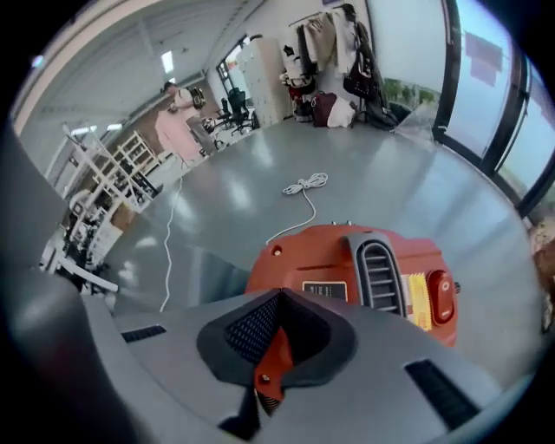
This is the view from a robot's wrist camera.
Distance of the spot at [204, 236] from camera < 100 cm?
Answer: Yes
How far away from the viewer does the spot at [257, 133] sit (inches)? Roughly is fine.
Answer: 69 in
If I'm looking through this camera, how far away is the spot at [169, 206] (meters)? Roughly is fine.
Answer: 1.15 m
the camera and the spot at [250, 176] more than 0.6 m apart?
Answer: Yes
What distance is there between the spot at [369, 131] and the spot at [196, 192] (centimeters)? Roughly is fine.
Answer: 201 cm
